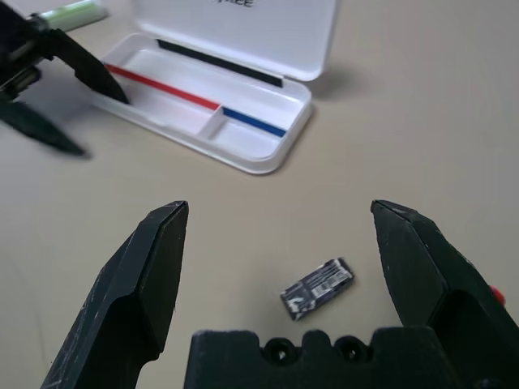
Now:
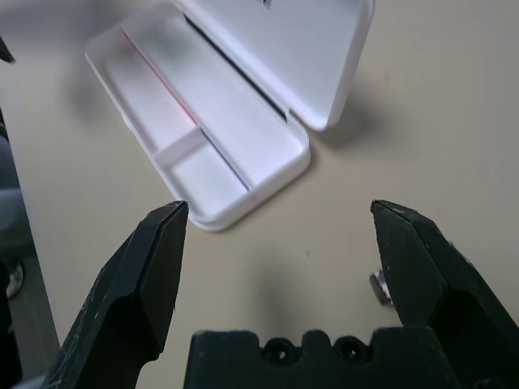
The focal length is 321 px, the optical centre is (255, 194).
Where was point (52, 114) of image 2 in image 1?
out of view
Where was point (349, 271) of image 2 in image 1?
[264, 299]
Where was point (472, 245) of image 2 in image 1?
[363, 262]
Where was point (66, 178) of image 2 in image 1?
out of view
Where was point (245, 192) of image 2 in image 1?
hidden
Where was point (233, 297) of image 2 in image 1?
hidden
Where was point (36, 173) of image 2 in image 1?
out of view
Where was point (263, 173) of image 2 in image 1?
hidden
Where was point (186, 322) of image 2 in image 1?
hidden
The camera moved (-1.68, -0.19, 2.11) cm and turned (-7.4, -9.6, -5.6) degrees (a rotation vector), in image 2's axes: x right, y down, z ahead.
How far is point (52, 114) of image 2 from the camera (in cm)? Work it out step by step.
Same point in image 1: out of view, so can't triangulate
Depth ≈ 26.3 cm
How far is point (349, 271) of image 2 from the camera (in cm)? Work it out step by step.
Same point in image 1: (264, 299)
Lens distortion: small
With the camera's turn undone = (264, 299) rotated by (7.4, 9.6, 5.6) degrees = (309, 259)
Disparity in x = 309 - 349 = -40 px
Pixels from centre = 309 - 255 = 54 px
Depth = (focal length · move right - pixels from centre · move ahead) / disparity = (321 · (-1.68) - 54 · 2.11) / (-40) = (-539.28 - 113.94) / (-40) = -653.22 / (-40) = 16.3 cm
